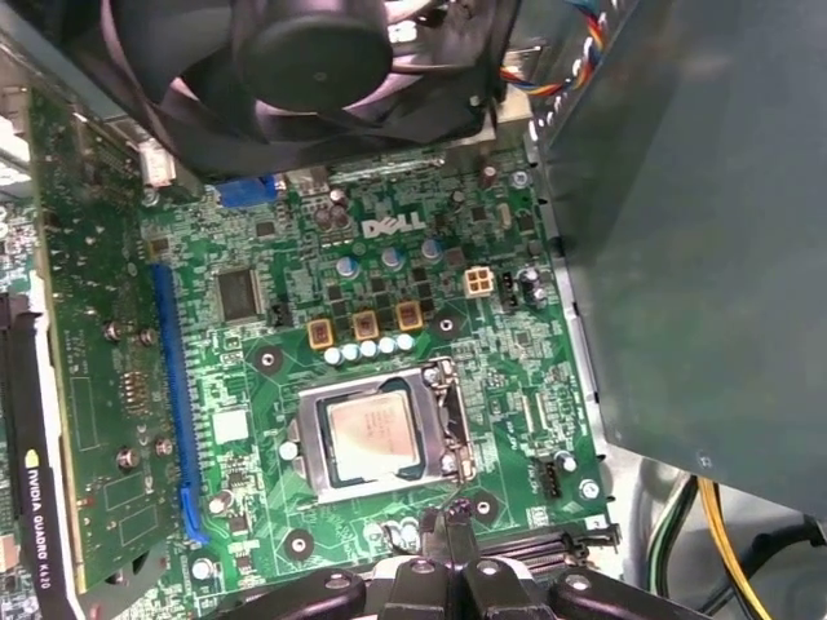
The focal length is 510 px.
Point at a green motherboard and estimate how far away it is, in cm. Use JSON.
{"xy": [375, 371], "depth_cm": 21.0}
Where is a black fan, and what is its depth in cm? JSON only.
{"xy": [251, 87], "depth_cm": 12.3}
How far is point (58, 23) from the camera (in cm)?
9.4
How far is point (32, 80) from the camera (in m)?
0.15
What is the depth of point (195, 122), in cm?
14.2
